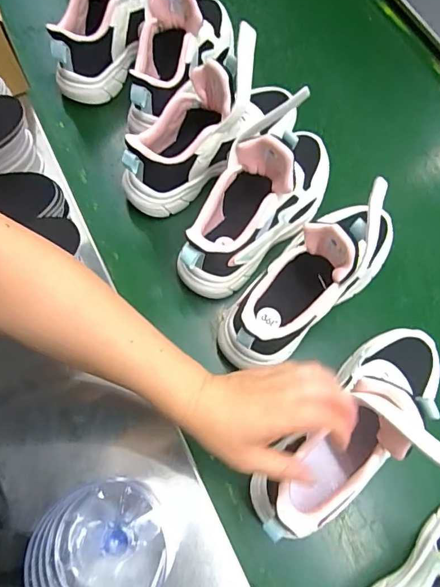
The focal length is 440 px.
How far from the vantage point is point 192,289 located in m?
0.50

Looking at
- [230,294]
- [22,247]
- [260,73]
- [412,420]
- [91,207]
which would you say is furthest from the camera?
[260,73]

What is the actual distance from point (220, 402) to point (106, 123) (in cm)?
45.7

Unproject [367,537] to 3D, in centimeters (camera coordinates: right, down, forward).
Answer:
(14.7, 24.3, 43.6)

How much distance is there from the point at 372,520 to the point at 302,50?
64.5cm

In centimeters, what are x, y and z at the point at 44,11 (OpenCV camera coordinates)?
(-26.4, -42.5, 66.6)

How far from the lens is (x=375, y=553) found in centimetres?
43.0

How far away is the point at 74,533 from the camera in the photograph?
403 mm

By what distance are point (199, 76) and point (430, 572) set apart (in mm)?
535

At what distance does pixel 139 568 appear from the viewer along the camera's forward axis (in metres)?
0.38

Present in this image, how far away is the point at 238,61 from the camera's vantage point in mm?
445

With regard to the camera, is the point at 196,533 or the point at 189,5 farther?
the point at 196,533

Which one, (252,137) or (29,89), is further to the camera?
(29,89)

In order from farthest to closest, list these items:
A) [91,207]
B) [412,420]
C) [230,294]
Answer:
1. [91,207]
2. [230,294]
3. [412,420]

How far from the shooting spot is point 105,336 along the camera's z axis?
1.004ft

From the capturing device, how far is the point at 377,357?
0.44m

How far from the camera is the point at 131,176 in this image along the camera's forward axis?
1.677 feet

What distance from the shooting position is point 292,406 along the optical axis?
314 mm

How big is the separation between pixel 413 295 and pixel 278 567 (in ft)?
1.09

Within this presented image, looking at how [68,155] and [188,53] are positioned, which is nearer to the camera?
[188,53]

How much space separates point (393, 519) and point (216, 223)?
1.204 ft

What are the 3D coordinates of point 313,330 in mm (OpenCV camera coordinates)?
(110, 44, 516)

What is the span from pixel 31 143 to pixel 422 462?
562mm
